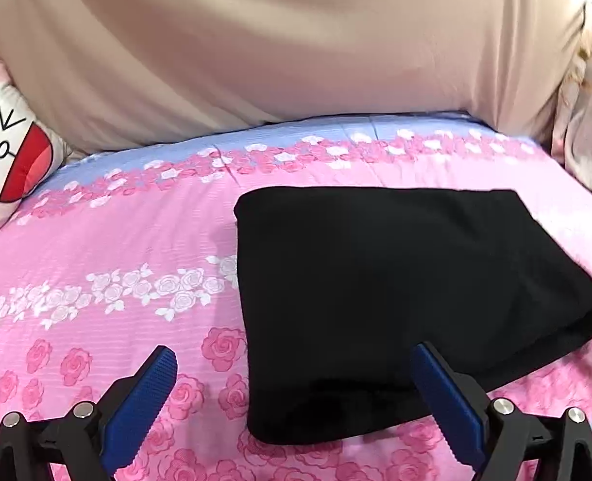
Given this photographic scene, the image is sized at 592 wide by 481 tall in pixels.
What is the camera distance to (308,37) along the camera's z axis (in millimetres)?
400

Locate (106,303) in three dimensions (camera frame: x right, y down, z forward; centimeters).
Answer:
(-18.4, 5.8, 24.2)

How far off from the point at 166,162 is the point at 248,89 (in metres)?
0.198

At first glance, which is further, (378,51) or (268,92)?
(268,92)

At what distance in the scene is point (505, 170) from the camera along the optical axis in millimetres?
443

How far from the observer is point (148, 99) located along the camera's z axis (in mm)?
477

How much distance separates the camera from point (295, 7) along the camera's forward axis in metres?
0.359

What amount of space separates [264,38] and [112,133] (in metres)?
0.372

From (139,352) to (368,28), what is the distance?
54.1 centimetres

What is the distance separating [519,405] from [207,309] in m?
0.260

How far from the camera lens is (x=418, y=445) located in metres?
0.141

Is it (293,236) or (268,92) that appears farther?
(268,92)

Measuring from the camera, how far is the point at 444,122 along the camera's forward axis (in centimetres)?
59.6

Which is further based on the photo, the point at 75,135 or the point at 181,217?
the point at 75,135

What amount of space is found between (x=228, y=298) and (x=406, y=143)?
0.441 m

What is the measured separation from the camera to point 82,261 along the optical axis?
11.52 inches

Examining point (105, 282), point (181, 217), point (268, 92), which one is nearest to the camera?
point (105, 282)

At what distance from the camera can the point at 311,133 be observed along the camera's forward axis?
548 mm

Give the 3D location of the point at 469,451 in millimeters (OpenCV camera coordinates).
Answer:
(50, 58, 57)

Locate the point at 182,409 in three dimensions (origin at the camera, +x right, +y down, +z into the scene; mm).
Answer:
(-77, 113, 168)

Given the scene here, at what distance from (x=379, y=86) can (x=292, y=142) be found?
200 mm

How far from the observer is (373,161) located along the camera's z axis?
0.454 meters

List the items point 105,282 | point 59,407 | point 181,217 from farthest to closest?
point 181,217
point 105,282
point 59,407
